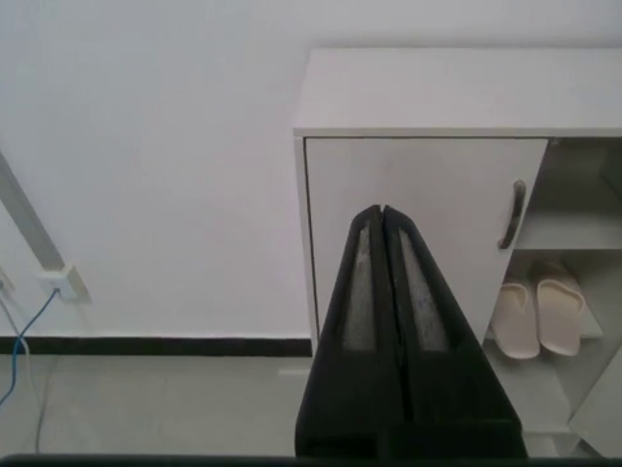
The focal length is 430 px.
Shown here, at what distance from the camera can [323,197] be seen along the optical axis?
0.50 m

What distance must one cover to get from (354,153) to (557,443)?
92.5 cm

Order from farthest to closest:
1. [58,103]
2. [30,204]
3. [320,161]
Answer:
[30,204]
[58,103]
[320,161]

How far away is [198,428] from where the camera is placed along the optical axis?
1090mm

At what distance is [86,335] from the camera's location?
48.22 inches

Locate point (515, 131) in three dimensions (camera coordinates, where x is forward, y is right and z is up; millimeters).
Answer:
(430, 215, 107)

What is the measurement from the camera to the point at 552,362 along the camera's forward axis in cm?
96.1

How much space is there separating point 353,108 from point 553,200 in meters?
0.46

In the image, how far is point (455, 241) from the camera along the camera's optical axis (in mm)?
535

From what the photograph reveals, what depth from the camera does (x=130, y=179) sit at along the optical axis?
881 mm

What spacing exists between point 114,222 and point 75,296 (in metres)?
0.27

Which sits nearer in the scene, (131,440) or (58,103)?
(58,103)

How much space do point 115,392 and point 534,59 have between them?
1.24 metres

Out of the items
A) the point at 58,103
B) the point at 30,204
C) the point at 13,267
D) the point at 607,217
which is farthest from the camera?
the point at 13,267

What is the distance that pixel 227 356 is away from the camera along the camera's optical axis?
123.2 cm

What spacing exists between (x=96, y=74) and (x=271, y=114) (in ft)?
0.98

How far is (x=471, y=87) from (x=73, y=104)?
2.226ft

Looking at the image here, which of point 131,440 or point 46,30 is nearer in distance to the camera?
point 46,30

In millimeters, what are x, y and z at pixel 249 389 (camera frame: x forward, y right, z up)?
(1155, -164, -422)

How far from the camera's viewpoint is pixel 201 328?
117.4cm

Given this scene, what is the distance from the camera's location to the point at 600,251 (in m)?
0.78

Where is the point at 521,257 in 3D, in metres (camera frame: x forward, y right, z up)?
(0.904, 0.468, -0.053)

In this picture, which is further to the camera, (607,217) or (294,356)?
(294,356)
